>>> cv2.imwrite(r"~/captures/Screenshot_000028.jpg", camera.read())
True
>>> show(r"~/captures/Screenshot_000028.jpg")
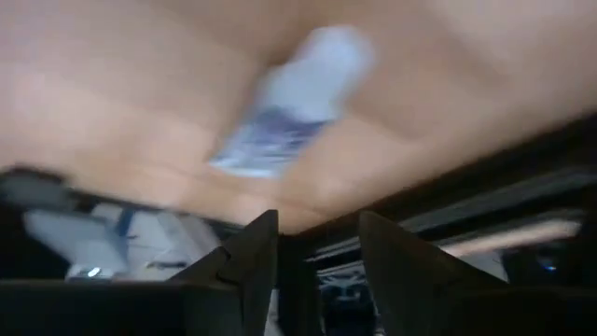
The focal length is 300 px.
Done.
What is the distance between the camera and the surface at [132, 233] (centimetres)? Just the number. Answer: 18.5
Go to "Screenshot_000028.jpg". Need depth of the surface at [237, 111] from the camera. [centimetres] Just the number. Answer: 12.0
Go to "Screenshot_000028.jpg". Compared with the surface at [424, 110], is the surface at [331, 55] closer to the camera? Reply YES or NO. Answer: YES.
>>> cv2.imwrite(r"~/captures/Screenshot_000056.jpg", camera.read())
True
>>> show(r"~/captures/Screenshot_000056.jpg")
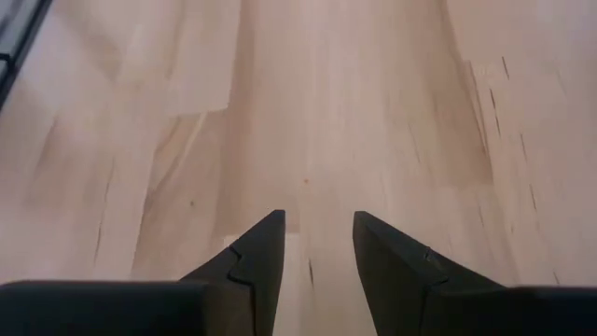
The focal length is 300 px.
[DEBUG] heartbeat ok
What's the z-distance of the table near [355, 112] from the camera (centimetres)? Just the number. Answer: 17.0
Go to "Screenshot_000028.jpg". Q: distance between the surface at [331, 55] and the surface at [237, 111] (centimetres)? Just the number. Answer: 4.6
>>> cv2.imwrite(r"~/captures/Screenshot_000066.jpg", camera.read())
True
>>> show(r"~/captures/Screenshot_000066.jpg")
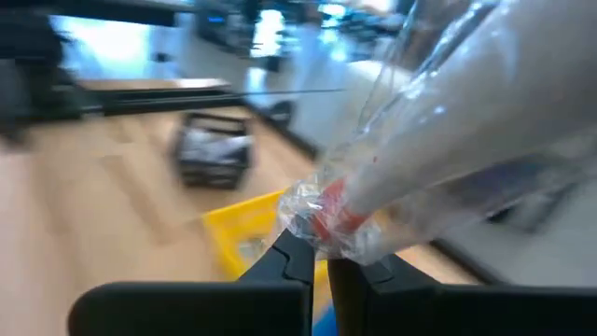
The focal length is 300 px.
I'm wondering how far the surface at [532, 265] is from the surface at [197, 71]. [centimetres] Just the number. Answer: 323.4
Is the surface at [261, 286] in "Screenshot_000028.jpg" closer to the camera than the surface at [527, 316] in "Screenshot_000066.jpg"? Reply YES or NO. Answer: NO.
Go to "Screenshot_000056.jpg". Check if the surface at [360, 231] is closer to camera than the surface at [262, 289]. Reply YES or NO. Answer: NO.
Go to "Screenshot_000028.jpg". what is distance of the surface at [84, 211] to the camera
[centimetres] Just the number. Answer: 18.5
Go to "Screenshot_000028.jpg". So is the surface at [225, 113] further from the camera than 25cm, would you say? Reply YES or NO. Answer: NO.
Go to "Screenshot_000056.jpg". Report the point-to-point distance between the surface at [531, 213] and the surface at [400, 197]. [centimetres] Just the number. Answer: 5.6
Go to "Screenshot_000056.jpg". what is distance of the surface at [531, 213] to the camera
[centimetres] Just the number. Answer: 13.2
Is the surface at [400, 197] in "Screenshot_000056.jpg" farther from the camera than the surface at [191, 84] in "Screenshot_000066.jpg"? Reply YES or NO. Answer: NO.
